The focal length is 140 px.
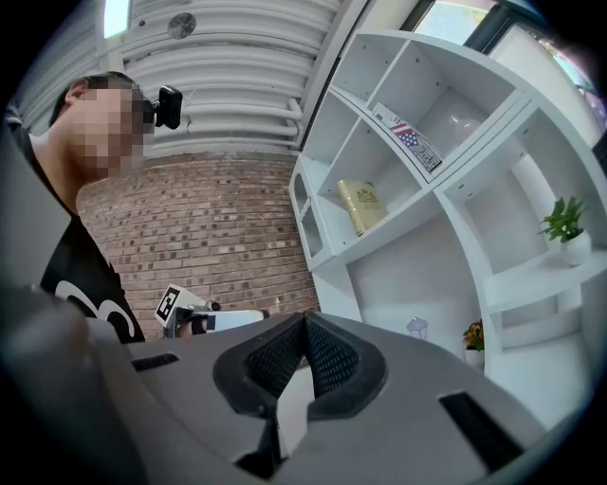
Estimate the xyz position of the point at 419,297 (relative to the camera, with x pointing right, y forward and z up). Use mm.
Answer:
(516, 511, -257)

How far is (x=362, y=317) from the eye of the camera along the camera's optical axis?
2.758 feet

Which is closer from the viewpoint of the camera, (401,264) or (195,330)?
(195,330)

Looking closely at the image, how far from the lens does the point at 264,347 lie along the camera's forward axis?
0.063 meters

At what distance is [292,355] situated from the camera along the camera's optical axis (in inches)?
3.36

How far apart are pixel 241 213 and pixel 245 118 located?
0.925 metres

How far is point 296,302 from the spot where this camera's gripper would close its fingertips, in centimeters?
80.5

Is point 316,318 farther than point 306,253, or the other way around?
point 306,253

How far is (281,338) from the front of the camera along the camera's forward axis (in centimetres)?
7.7

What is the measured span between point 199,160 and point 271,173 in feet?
2.305

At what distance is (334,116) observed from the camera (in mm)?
587

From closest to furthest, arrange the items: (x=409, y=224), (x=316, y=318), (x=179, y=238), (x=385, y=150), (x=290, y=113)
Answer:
(x=316, y=318), (x=409, y=224), (x=385, y=150), (x=179, y=238), (x=290, y=113)

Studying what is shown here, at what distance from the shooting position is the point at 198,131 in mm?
877

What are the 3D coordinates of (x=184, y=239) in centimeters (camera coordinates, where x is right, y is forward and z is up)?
(-76.6, 76.5, 0.8)

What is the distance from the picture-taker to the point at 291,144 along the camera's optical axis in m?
1.300

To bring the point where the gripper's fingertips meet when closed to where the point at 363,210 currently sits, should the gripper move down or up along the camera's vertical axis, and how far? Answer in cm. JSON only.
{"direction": "up", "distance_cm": 15.4}

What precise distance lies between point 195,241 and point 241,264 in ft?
1.117

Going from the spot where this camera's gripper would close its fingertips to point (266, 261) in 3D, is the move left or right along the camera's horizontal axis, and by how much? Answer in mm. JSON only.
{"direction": "left", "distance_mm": 227}

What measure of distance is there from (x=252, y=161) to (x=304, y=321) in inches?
58.30

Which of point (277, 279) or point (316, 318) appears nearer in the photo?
point (316, 318)

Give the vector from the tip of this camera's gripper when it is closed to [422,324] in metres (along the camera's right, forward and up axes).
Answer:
(0.406, 0.252, -0.231)

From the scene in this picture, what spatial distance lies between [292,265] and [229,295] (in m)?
0.429

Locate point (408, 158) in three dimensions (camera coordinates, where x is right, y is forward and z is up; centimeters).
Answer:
(23.7, 25.7, 18.6)

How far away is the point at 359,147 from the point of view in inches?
18.20

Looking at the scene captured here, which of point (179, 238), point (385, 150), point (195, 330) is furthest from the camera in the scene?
point (179, 238)

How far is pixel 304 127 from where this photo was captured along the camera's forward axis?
4.297ft

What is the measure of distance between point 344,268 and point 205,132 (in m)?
1.628
